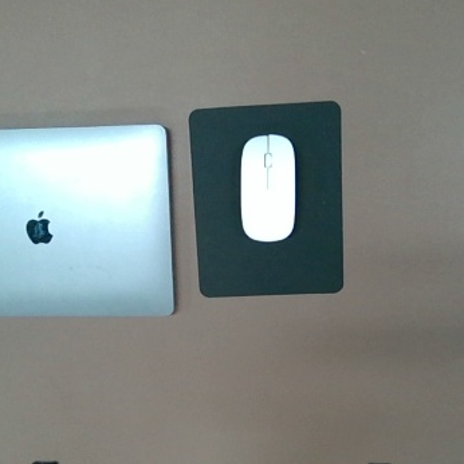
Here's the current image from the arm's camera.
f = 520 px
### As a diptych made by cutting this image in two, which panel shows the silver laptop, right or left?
Left.

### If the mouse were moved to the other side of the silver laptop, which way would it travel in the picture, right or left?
Left.

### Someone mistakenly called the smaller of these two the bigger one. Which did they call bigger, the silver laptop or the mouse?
The mouse.

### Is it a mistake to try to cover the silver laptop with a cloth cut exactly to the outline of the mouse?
Yes.

